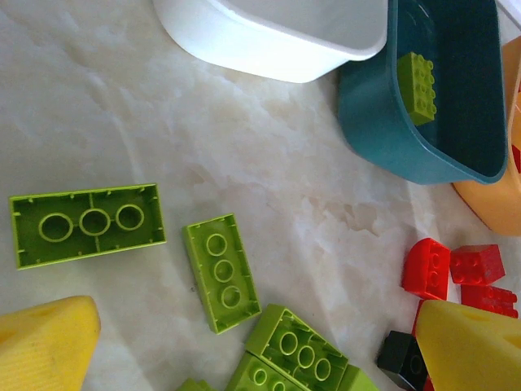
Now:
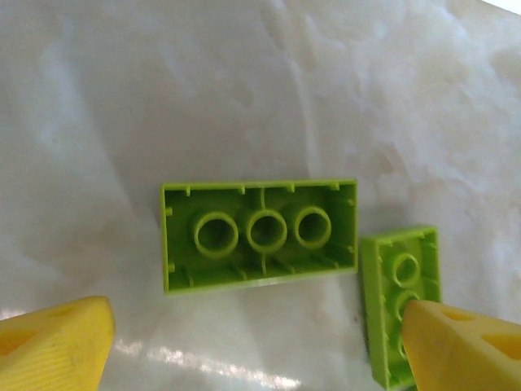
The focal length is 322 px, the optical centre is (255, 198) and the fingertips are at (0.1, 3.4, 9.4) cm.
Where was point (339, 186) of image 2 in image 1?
[144, 188]
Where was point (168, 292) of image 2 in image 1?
[19, 268]
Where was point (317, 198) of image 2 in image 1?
[131, 198]
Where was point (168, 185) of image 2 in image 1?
[16, 197]
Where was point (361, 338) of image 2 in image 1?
[198, 303]
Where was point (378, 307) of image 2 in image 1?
[198, 272]
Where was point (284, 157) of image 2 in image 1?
[117, 178]
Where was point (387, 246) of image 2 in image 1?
[195, 228]
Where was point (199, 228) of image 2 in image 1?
[41, 223]
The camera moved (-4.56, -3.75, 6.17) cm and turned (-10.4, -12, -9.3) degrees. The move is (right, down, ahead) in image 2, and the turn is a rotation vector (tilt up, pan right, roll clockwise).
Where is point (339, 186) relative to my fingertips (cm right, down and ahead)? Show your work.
Match in image 1: (144, 188)
Lens distortion: small
With the camera's turn undone = (144, 188) rotated by (10.4, 12, 9.3) degrees = (221, 118)
Shift in x = 221 - 339 = -118 px
Pixels from centre = 221 - 255 = -34 px
Depth = (focal length × move right - pixels from centre × move ahead) / shift = (322 × (-4.56) - (-34) × 6.17) / (-118) = (-1468.32 - (-209.78)) / (-118) = -1258.54 / (-118) = 10.7 cm
Right of the camera = (x - centre x) × depth / focal length = (339 - 255) × 10.7 / 322 = 2.8 cm
Down from the camera = (y - centre y) × depth / focal length = (186 - 198) × 10.7 / 322 = -0.4 cm
Offset = (right, down, depth) - fingertips = (2.8, -0.4, 10.7) - (0.1, 3.4, 9.4) = (2.7, -3.8, 1.3) cm
Between the fingers? no
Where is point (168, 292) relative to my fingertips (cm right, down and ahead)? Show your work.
Match in image 1: (19, 268)
Lens distortion: small
With the camera's turn undone = (19, 268) rotated by (10.4, 12, 9.3) degrees = (109, 175)
Shift in y = 175 - 292 = -117 px
Pixels from centre = 175 - 198 = -23 px
Depth = (focal length × move down - pixels from centre × move ahead) / shift = (322 × (-3.75) - (-23) × 6.17) / (-117) = (-1207.5 - (-141.91)) / (-117) = -1065.59 / (-117) = 9.1 cm
Right of the camera = (x - centre x) × depth / focal length = (168 - 255) × 9.1 / 322 = -2.5 cm
Down from the camera = (y - centre y) × depth / focal length = (292 - 198) × 9.1 / 322 = 2.7 cm
Offset = (right, down, depth) - fingertips = (-2.5, 2.7, 9.1) - (0.1, 3.4, 9.4) = (-2.6, -0.7, -0.3) cm
Between the fingers? maybe
